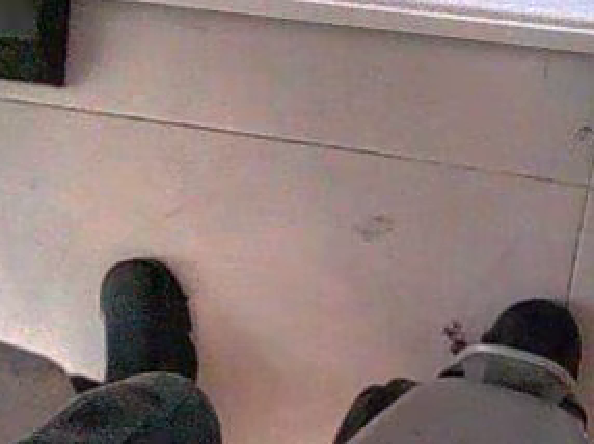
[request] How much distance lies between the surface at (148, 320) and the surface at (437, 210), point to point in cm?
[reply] 22.3 cm
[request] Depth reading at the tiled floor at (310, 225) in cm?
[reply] 62.2 cm
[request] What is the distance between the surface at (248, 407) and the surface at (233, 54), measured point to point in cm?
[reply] 25.6 cm
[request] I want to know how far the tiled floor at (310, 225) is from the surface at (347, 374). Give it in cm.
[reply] 11.2 cm
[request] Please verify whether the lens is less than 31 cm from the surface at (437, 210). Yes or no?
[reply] No
